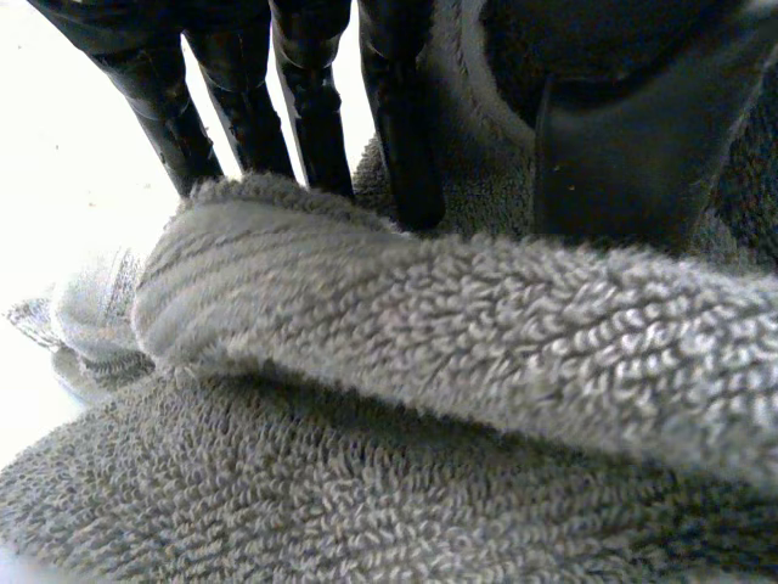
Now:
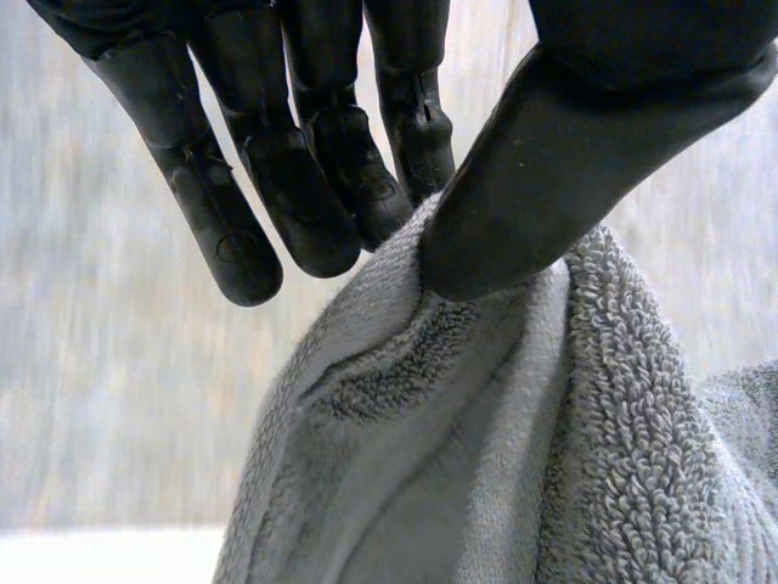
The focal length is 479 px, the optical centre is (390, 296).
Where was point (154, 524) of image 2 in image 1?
[57, 195]
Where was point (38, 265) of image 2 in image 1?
out of view
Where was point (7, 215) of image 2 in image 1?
out of view
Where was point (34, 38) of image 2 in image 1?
out of view
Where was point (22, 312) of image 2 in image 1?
out of view
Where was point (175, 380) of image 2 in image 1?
[47, 41]
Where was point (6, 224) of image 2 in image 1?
out of view
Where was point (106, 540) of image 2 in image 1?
[9, 206]
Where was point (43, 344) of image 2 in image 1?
out of view
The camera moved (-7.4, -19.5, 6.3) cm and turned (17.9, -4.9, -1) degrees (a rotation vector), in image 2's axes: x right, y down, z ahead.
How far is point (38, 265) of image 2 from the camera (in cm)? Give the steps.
Match in image 1: out of view, so can't triangulate
Depth by eye ≈ 48.2 cm
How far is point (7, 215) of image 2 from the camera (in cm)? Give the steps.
Match in image 1: out of view, so can't triangulate
Depth by eye ≈ 47.4 cm
